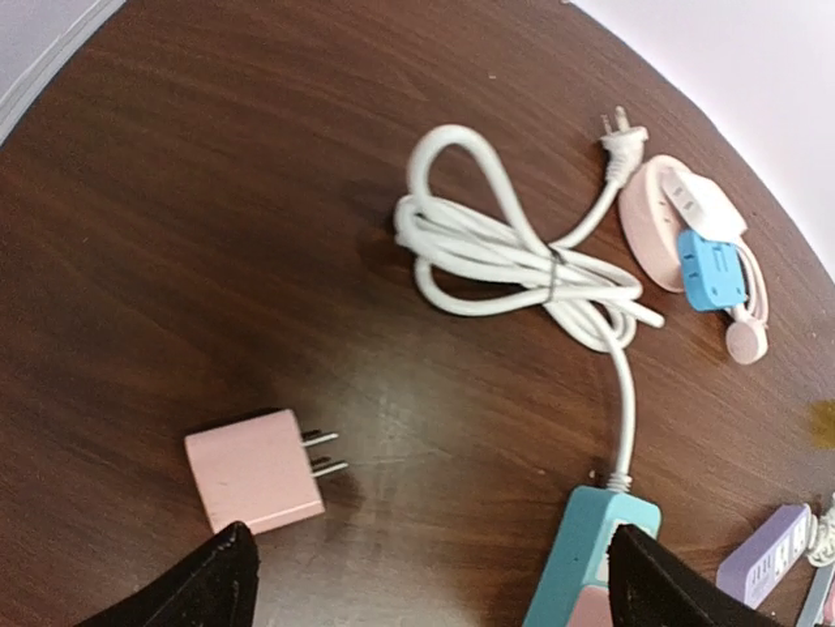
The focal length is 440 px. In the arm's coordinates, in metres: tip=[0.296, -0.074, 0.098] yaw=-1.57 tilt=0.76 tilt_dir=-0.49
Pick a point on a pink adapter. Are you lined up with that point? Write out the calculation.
Pink adapter: at (256, 476)
Where the gripper would land if lowered vertically: (343, 494)
Gap right in the image ≈ -0.039 m
Gap up in the image ≈ 0.010 m
Image right, in the arm's axes = (cos(yaw), sin(yaw)) = (cos(-1.57), sin(-1.57)) = (0.001, -1.000)
Image up, in the arm's axes = (-sin(yaw), cos(yaw)) = (1.000, 0.001)
Move = gap right * image right + gap up * image up = -0.039 * (0.001, -1.000) + 0.010 * (1.000, 0.001) = (0.010, 0.039) m
Target = tip + move = (0.296, -0.074) + (0.010, 0.039) = (0.306, -0.035) m
Distance to move = sqrt(0.010^2 + 0.039^2) = 0.040 m
Lined up (within 0.02 m)? 0.040 >= 0.02, so no
